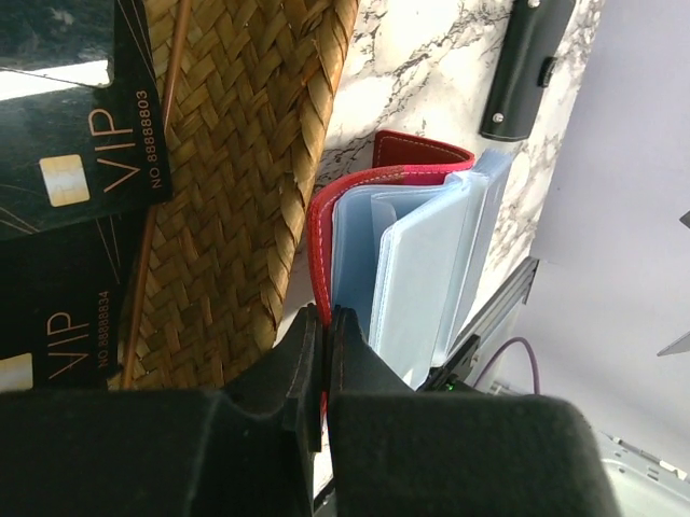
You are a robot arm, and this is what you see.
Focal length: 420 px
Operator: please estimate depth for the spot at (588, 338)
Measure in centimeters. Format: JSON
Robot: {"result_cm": 68.0}
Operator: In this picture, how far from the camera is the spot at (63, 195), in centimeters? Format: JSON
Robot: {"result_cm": 9.8}
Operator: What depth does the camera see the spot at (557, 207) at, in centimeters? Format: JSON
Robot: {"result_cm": 61.9}
